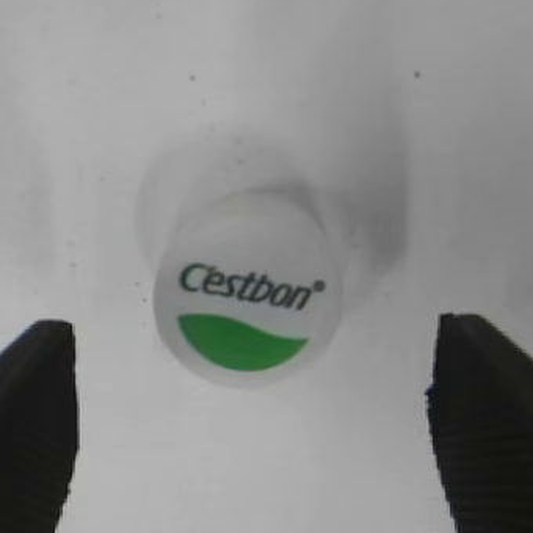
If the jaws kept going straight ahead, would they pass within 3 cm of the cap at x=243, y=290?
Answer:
Yes
